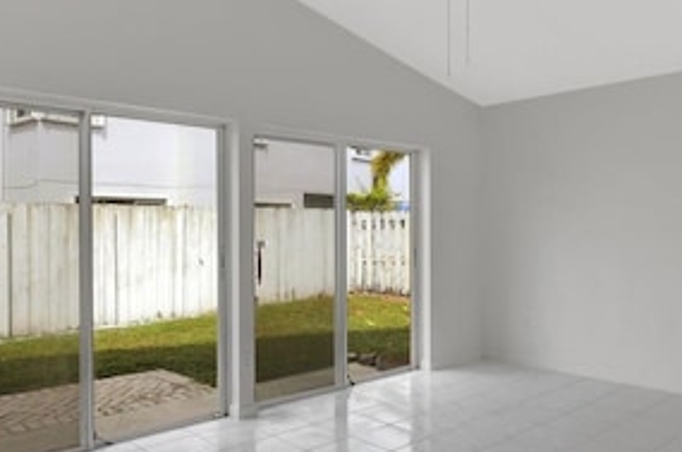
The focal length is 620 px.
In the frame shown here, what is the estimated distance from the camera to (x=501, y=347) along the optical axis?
612 cm

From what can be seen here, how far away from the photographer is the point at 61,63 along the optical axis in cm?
357

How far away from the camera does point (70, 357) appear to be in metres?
3.78

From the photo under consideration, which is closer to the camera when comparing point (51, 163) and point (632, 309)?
point (51, 163)

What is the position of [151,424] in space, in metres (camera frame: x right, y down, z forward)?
(-1.27, 1.33, 4.15)

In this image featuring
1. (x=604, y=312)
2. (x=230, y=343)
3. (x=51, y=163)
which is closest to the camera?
(x=51, y=163)

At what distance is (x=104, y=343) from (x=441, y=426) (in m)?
2.30

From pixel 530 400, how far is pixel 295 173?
8.35ft

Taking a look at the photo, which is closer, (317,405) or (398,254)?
(317,405)

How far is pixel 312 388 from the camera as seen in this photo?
4.99m

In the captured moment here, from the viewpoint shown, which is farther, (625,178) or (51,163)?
(625,178)

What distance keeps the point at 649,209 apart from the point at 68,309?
4.44m

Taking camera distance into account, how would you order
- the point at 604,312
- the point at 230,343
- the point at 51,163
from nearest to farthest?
the point at 51,163 → the point at 230,343 → the point at 604,312

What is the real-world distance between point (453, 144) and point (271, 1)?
2.32m

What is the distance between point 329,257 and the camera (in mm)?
5128

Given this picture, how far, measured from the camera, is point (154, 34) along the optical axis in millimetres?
3936

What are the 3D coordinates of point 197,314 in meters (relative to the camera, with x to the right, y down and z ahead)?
(-1.03, 0.64, 4.46)

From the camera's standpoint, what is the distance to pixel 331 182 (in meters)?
5.14

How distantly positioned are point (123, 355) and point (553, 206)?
3888mm

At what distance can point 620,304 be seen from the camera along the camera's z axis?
17.1 ft

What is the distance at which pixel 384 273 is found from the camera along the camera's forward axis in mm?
5620

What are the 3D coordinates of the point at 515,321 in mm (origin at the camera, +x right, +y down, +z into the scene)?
(1707, 935, 5988)

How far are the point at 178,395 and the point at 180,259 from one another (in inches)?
41.0
